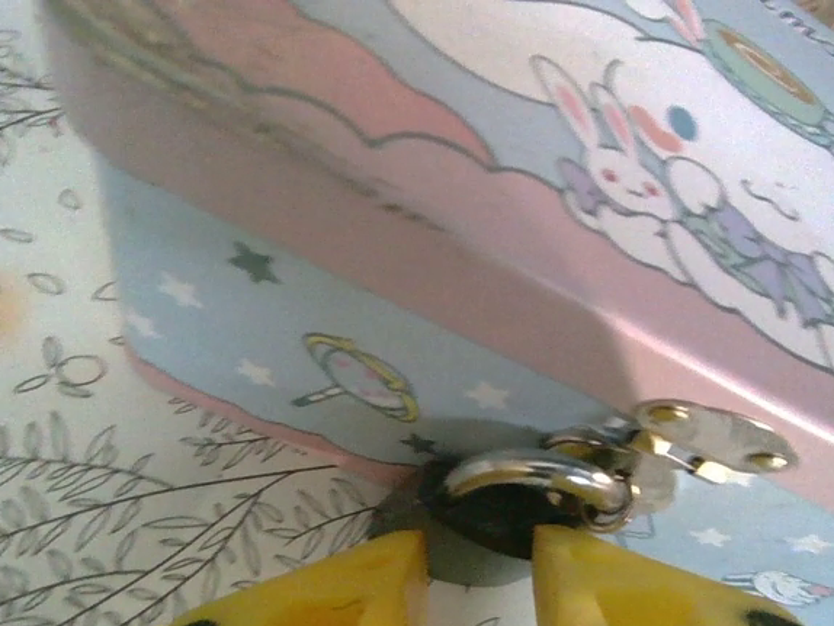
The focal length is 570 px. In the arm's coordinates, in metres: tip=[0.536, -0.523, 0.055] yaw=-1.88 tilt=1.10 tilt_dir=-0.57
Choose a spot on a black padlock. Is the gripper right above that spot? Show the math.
Black padlock: pixel (501, 516)
Where the gripper would land: (461, 565)
Gap right in the image ≈ 0.003 m
Gap up in the image ≈ 0.006 m
Image right, in the arm's axes = (cos(yaw), sin(yaw)) = (cos(-1.88), sin(-1.88)) = (-0.304, -0.953)
Image up, in the arm's axes = (-sin(yaw), cos(yaw)) = (0.953, -0.304)
Move = gap right × image right + gap up × image up = 0.003 × (-0.304, -0.953) + 0.006 × (0.953, -0.304) = (0.005, -0.005) m
Goal = tip + move = (0.536, -0.523) + (0.005, -0.005) = (0.541, -0.528) m
Distance to move = √(0.005² + (-0.005)²) = 0.007 m
Lined up (within 0.02 m)? 0.007 < 0.02, so yes
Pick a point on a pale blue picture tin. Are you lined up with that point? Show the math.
Pale blue picture tin: pixel (363, 218)
Where the gripper would land: (461, 565)
Gap right in the image ≈ -0.035 m
Gap up in the image ≈ 0.019 m
Image right, in the arm's axes = (cos(yaw), sin(yaw)) = (cos(-1.88), sin(-1.88)) = (-0.304, -0.953)
Image up, in the arm's axes = (-sin(yaw), cos(yaw)) = (0.953, -0.304)
Move = gap right × image right + gap up × image up = -0.035 × (-0.304, -0.953) + 0.019 × (0.953, -0.304) = (0.029, 0.028) m
Goal = tip + move = (0.536, -0.523) + (0.029, 0.028) = (0.565, -0.495) m
Distance to move = √(0.029² + 0.028²) = 0.040 m
Lined up (within 0.02 m)? 0.040 ≥ 0.02, so no
